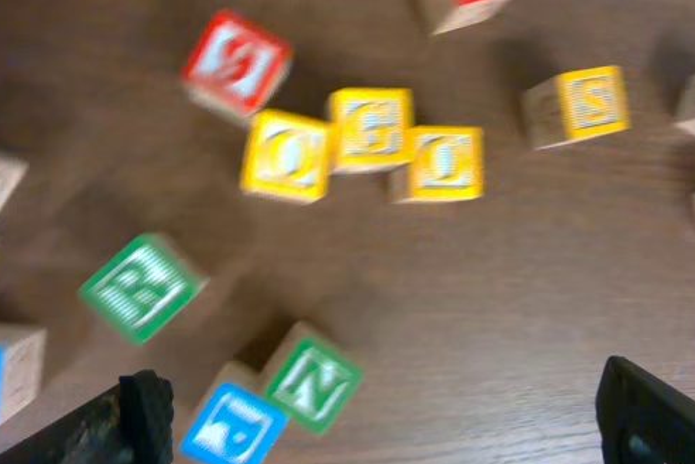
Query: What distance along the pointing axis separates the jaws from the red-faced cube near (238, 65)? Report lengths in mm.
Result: 115 millimeters
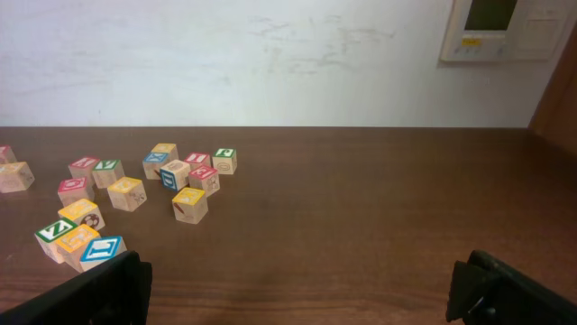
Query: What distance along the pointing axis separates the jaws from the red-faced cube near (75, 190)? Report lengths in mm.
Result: 245 millimeters
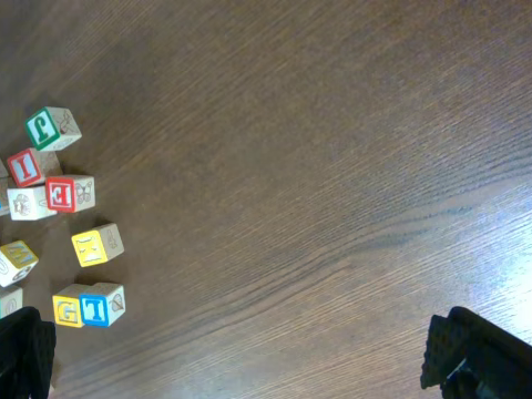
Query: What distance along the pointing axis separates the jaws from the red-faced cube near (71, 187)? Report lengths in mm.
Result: 223 millimeters
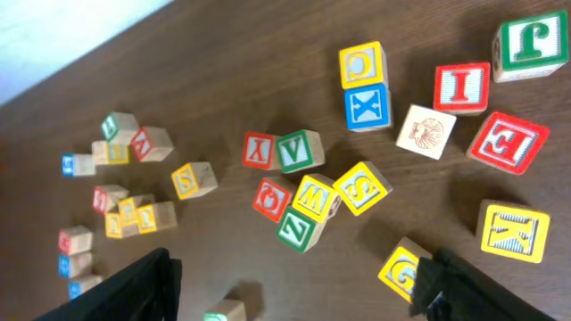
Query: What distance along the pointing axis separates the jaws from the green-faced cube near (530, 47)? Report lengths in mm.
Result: 112 millimeters
